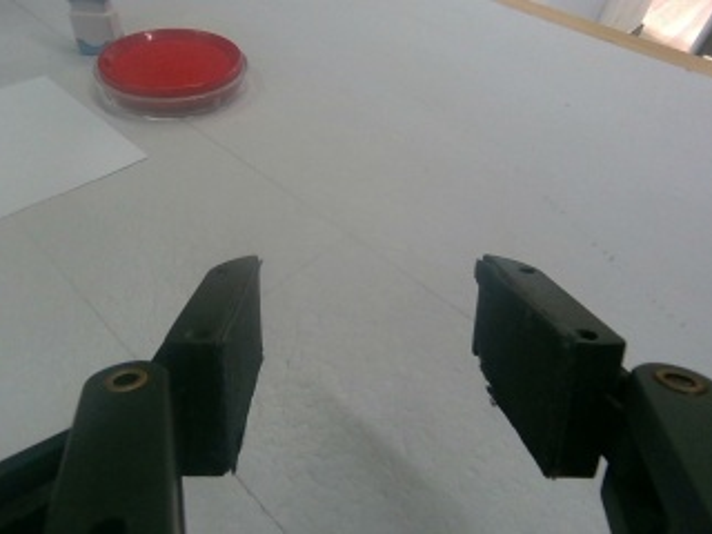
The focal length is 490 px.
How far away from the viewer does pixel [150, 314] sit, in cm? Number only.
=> 15.9
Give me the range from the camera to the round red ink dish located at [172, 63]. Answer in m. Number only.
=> 0.254
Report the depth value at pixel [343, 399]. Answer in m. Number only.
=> 0.146
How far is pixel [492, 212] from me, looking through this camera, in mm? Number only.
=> 215
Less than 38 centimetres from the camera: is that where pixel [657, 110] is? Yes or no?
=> yes
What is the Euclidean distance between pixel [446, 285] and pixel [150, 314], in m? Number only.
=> 0.106
